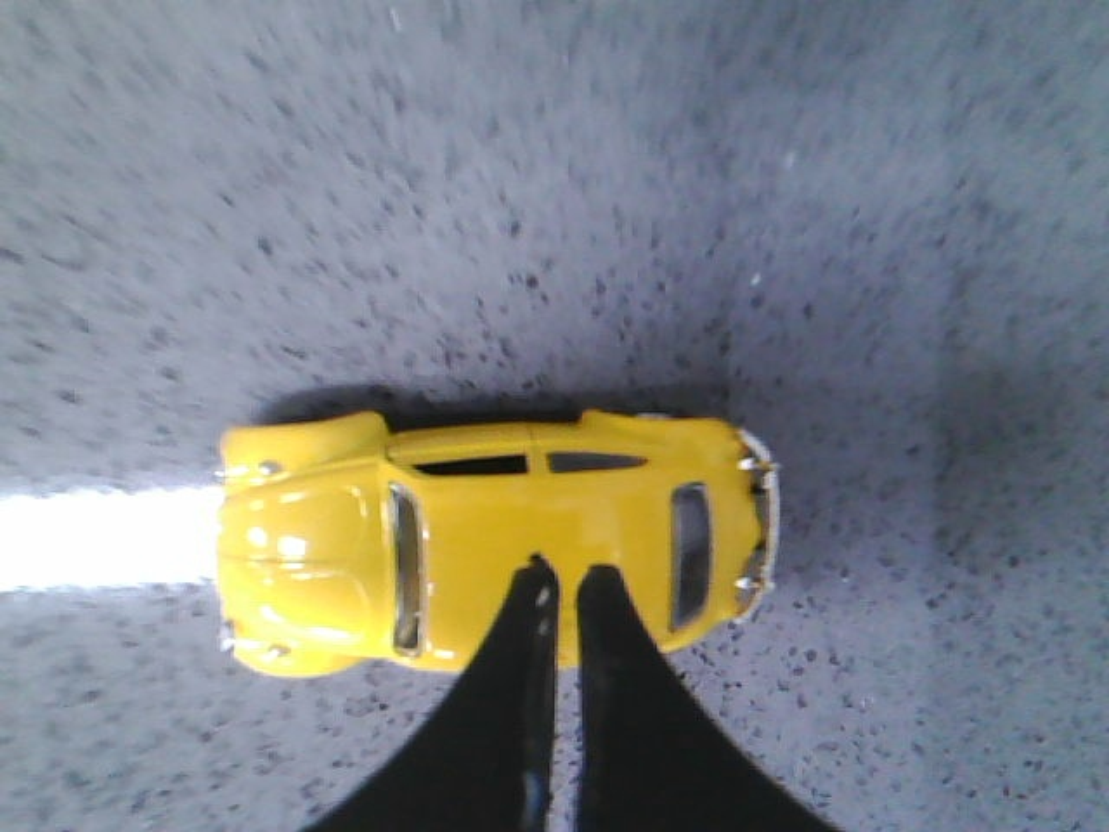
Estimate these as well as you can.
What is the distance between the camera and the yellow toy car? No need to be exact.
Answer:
15 centimeters.
